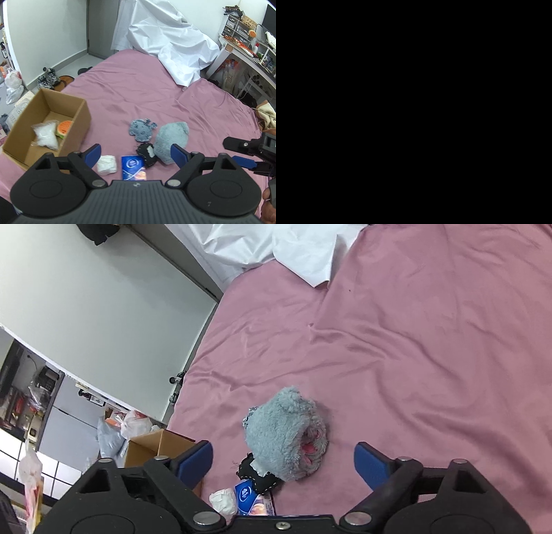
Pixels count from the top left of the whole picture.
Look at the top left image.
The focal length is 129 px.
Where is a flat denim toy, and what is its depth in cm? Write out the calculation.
Location: (141, 129)
Edge pixels: (130, 123), (152, 135)
Size in the image = √((152 - 130)² + (135 - 123)²) = 25 px
Physical size ≈ 6.4 cm
Depth = focal length × physical size / size in the image = 129 × 6.4 / 25 = 33.0 cm
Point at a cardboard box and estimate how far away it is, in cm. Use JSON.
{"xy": [79, 120], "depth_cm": 25.7}
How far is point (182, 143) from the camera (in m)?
0.254
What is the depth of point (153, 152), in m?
0.276
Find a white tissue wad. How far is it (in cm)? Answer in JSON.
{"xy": [106, 164], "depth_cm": 25.5}
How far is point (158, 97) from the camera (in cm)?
43.0
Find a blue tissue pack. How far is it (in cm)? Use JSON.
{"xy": [133, 166], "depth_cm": 26.0}
